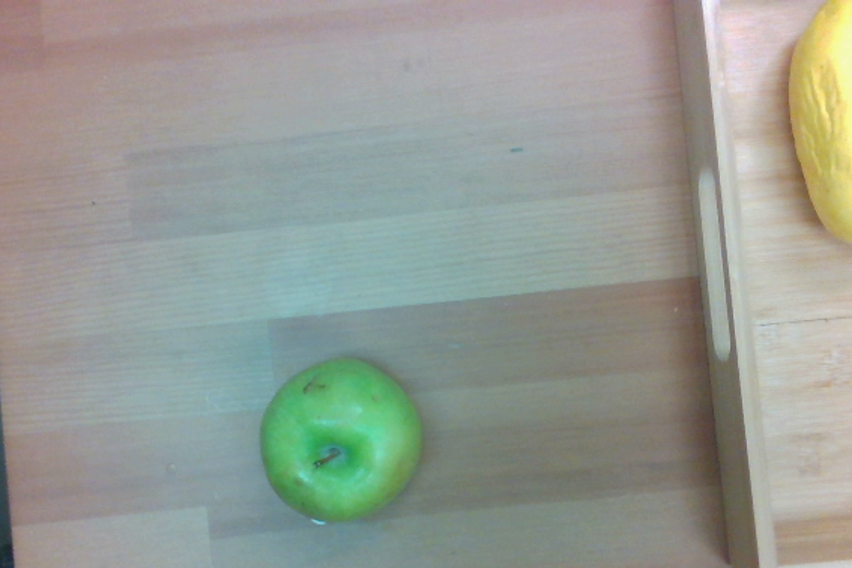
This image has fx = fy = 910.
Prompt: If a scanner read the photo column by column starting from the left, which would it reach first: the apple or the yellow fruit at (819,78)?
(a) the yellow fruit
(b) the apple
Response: (b) the apple

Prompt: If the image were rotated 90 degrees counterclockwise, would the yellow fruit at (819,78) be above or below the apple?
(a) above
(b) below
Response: (a) above

